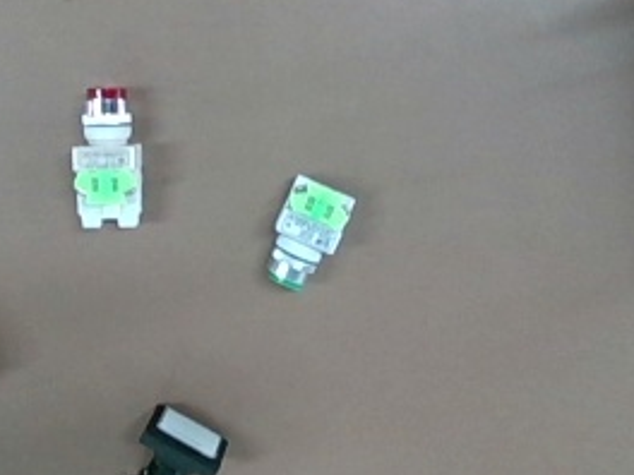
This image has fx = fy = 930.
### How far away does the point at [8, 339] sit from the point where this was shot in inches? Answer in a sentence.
The point at [8, 339] lies at roughly 22.8 inches from the camera.

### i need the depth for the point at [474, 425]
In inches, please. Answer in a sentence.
Measured from the camera, the point at [474, 425] is 23.6 inches away.

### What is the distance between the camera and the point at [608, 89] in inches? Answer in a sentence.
Seen from the camera, the point at [608, 89] lies at a depth of 22.3 inches.

